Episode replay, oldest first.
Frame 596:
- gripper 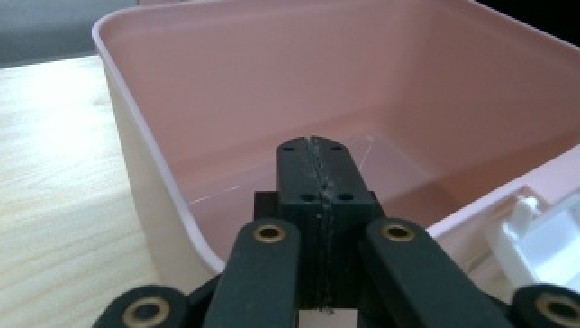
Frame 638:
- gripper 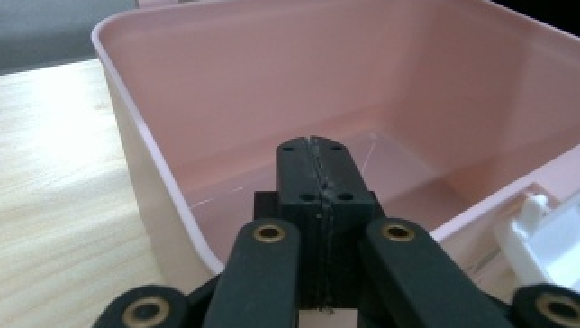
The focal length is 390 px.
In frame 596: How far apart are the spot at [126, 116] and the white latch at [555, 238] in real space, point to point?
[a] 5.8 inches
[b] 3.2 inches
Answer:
[a] 5.8 inches
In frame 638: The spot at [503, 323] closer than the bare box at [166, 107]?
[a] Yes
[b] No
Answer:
[a] Yes
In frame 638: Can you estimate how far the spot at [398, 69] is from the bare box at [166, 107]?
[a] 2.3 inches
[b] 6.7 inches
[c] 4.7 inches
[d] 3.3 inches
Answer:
[b] 6.7 inches
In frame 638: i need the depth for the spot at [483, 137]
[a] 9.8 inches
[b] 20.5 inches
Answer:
[a] 9.8 inches
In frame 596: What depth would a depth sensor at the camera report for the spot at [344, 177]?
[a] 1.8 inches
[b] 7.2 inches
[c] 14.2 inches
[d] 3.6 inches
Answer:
[d] 3.6 inches
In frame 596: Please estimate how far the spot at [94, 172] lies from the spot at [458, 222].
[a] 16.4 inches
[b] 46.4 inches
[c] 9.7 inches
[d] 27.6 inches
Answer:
[c] 9.7 inches
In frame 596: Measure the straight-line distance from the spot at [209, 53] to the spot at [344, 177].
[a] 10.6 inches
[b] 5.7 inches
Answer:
[b] 5.7 inches
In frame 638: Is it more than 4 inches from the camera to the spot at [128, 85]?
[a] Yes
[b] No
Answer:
[a] Yes
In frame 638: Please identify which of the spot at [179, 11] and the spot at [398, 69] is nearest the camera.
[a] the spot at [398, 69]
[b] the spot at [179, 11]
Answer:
[b] the spot at [179, 11]
